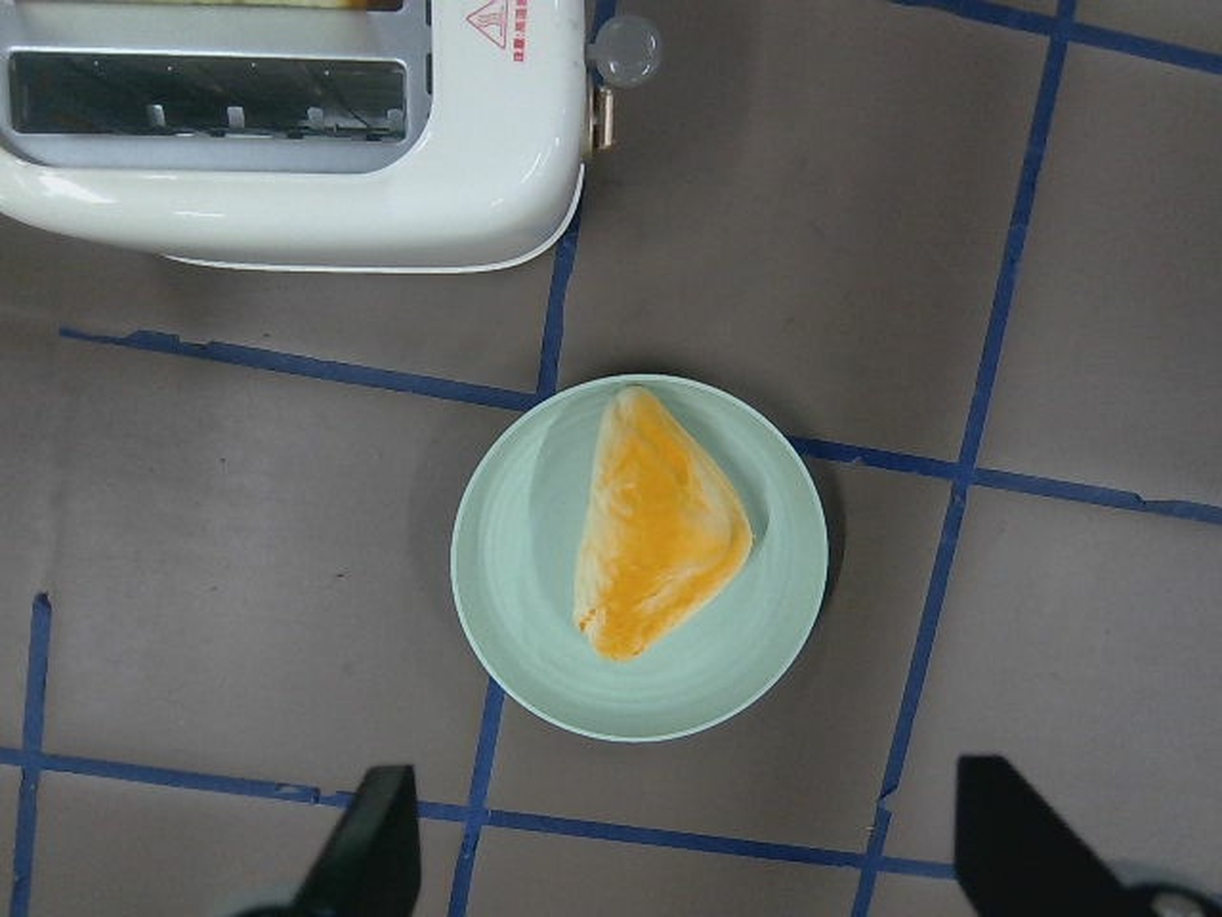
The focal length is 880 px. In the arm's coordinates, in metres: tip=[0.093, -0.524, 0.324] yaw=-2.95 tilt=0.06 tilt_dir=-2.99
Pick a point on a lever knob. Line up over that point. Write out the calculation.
Lever knob: pixel (623, 52)
Where the gripper would land: (607, 523)
Error right in the image ≈ 0.004 m
Error up in the image ≈ 0.186 m
Image right, in the arm's axes = (cos(yaw), sin(yaw)) = (cos(-2.95), sin(-2.95)) = (-0.982, -0.190)
Image up, in the arm's axes = (-sin(yaw), cos(yaw)) = (0.190, -0.982)
Move = error right × image right + error up × image up = 0.004 × (-0.982, -0.190) + 0.186 × (0.190, -0.982) = (0.031, -0.183) m
Goal = tip + move = (0.093, -0.524) + (0.031, -0.183) = (0.124, -0.707) m
Distance to move = √(0.031² + (-0.183)²) = 0.186 m
Lined up to begin with (within 0.02 m)? 0.186 ≥ 0.02, so no
